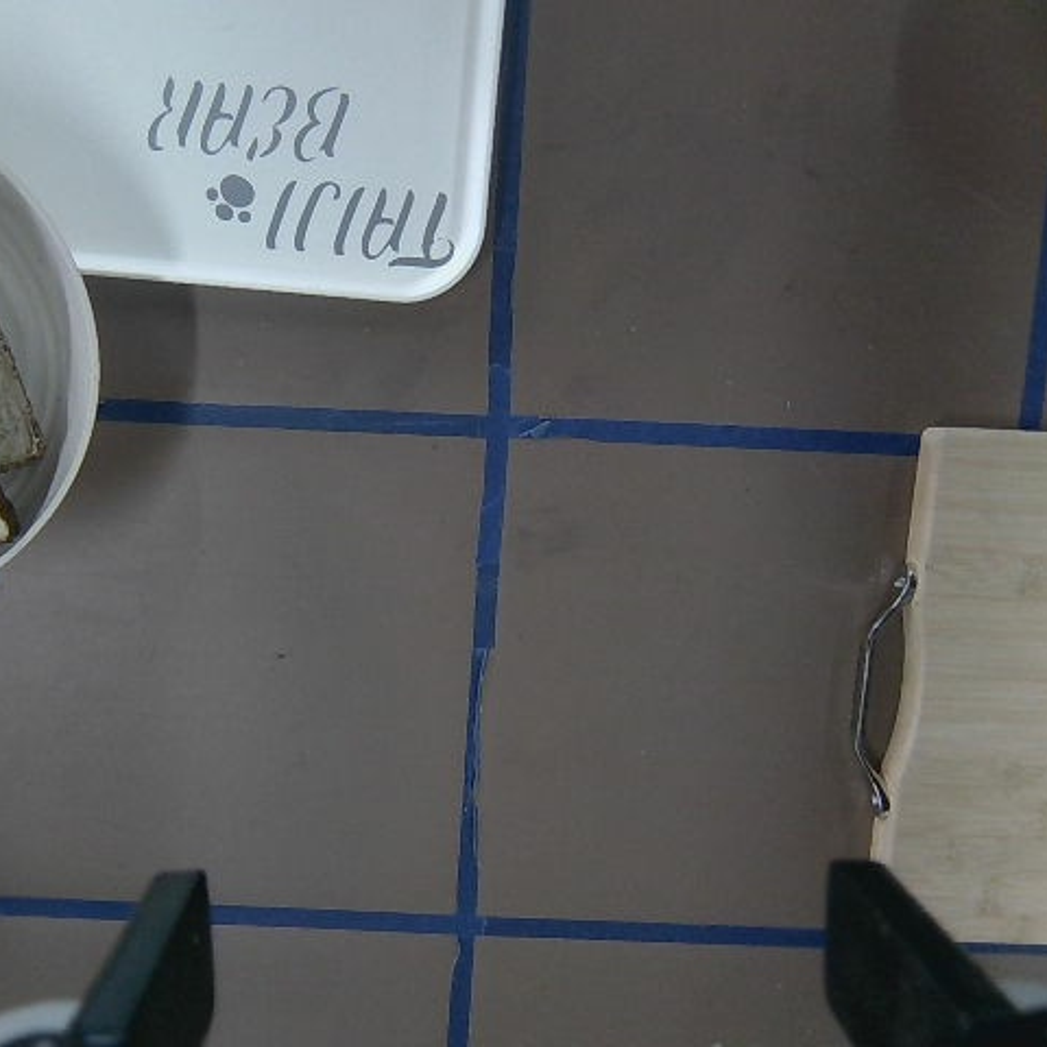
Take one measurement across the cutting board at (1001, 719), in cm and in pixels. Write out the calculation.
Real size ≈ 23.7 cm
Opposite edges: (1001, 432), (1001, 941)
Size in pixels = 941 - 432 = 509 px
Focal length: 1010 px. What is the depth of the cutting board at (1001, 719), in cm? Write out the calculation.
Depth = focal length × real size / size in pixels = 1010 × 23.7 / 509 = 47.0 cm
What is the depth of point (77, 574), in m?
0.454
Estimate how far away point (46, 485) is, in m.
0.399
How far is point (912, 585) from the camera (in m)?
0.448
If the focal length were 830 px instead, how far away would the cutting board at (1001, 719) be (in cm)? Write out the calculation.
Depth = focal length × real size / size in pixels = 830 × 23.7 / 509 = 38.6 cm
